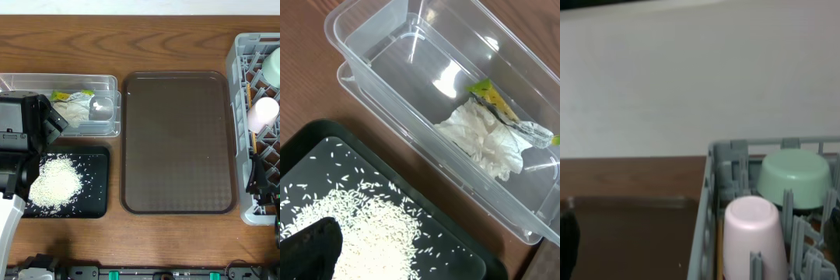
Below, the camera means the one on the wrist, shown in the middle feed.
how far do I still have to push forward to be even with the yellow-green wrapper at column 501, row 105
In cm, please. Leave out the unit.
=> 23.4
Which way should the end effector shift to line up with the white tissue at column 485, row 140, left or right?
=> right
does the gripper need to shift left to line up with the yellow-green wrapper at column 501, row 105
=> No
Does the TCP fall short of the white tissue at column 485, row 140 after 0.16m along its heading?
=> Yes
